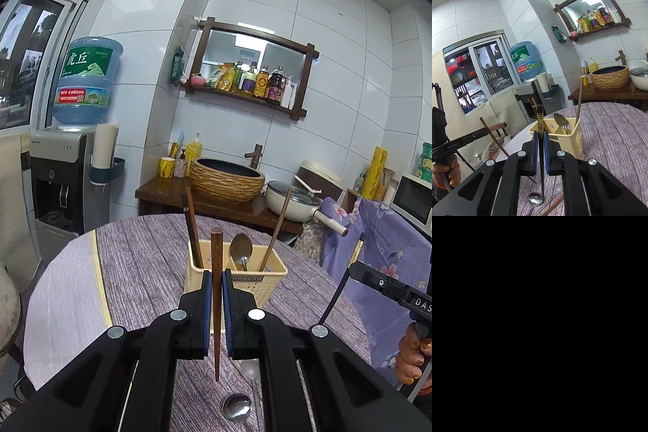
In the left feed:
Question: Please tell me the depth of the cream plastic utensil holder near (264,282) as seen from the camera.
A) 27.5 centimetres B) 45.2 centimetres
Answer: A)

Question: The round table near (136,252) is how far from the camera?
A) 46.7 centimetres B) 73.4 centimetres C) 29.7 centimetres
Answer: A)

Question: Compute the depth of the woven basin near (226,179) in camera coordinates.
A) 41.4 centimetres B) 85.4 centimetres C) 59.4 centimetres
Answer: B)

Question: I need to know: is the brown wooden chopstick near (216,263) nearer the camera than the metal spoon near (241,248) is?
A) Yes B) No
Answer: A)

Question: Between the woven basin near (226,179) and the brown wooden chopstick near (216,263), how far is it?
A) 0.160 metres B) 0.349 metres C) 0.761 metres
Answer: C)

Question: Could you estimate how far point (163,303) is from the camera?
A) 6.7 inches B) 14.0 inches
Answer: B)

